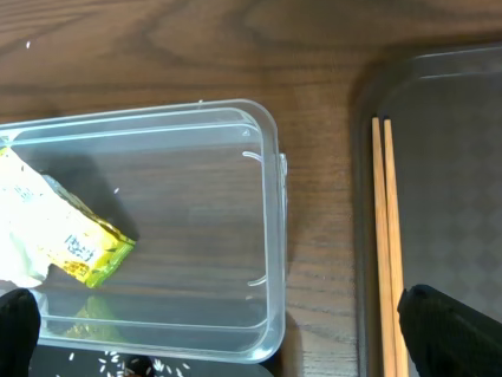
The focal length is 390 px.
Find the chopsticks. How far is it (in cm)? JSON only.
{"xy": [385, 253], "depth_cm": 25.6}
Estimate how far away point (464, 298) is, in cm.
24.3
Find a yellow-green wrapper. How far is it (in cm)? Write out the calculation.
Pixel: (52, 225)
Edges: (27, 242), (66, 190)
Apparent span = sqrt((66 - 27)**2 + (242 - 190)**2) = 65 px
True span ~ 5.1 cm
Distance from the camera = focal length * true span / apparent span = 390 * 5.1 / 65 = 30.6 cm
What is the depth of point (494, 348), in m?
0.064
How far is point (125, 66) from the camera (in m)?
0.333
